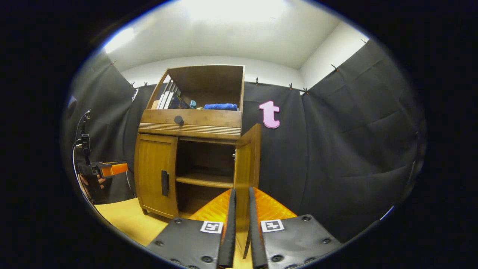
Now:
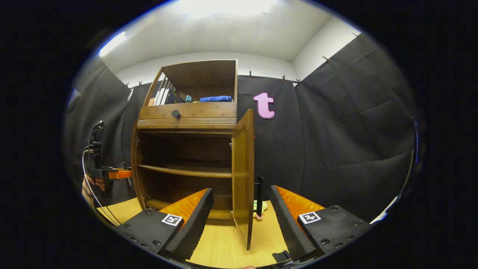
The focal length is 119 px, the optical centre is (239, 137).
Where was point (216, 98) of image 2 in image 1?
[221, 106]
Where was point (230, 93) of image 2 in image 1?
[236, 101]
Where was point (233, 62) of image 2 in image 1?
[240, 68]
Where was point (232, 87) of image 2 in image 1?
[238, 95]
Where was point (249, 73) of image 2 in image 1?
[256, 80]
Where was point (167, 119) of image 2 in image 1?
[170, 124]
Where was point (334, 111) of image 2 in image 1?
[340, 122]
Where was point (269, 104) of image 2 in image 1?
[275, 113]
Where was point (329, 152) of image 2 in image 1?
[333, 164]
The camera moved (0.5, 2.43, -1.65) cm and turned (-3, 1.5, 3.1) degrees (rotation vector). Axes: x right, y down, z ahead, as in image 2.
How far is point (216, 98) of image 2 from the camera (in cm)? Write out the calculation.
Match in image 1: (221, 106)
Lens distortion: too large to triangulate
Depth ≈ 51.6 cm
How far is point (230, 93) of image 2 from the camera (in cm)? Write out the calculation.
Match in image 1: (236, 101)
Lens distortion: too large to triangulate
Depth ≈ 79.5 cm
